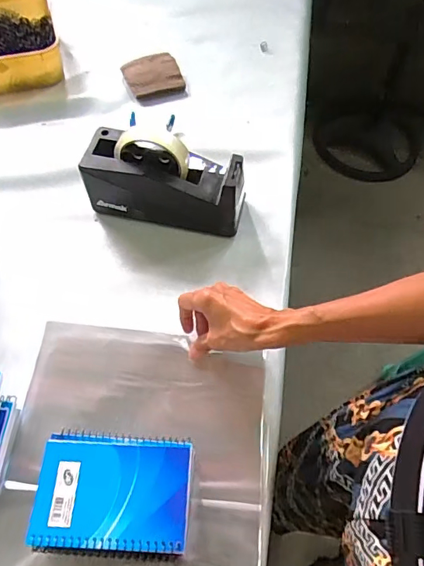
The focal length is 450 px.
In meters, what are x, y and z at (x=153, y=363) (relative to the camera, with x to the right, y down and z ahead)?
(-0.066, 0.091, 0.518)

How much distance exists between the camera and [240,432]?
492 millimetres

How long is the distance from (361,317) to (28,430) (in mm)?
354

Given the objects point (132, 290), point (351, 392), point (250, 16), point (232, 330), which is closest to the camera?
point (232, 330)

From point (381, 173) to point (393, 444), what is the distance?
5.676ft

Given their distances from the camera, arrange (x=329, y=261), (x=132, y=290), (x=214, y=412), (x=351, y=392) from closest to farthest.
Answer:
(x=214, y=412)
(x=132, y=290)
(x=351, y=392)
(x=329, y=261)

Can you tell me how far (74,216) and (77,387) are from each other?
25.1 centimetres

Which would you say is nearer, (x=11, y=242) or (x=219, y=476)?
(x=219, y=476)

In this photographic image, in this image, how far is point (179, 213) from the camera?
0.591m

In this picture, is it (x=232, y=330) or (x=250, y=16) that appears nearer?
(x=232, y=330)

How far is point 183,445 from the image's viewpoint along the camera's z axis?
16.66 inches

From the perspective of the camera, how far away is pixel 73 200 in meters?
0.642

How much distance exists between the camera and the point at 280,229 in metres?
0.627

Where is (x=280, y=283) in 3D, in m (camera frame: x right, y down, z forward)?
(0.086, 0.001, 0.570)

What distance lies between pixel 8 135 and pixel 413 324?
655 millimetres

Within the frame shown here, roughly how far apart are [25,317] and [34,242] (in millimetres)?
119

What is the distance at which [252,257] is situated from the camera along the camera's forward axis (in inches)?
23.58

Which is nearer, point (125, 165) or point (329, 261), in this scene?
point (125, 165)

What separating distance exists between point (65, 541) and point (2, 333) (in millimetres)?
260

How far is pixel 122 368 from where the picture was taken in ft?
1.685

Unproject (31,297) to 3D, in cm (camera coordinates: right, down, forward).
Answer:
(-23.0, 1.8, 57.5)

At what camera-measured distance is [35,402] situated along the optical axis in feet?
1.597

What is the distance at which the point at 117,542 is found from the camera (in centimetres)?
38.3
